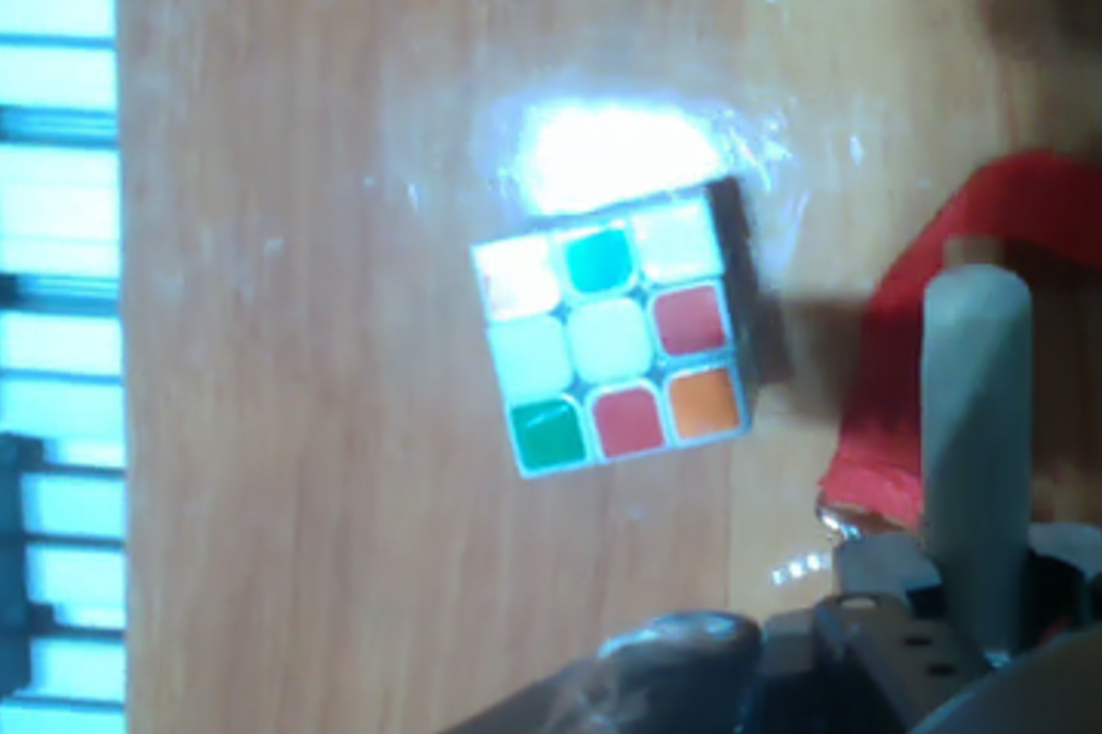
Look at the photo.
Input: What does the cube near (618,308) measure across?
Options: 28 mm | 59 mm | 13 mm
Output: 59 mm
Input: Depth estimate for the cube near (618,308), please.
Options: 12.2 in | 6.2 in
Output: 12.2 in
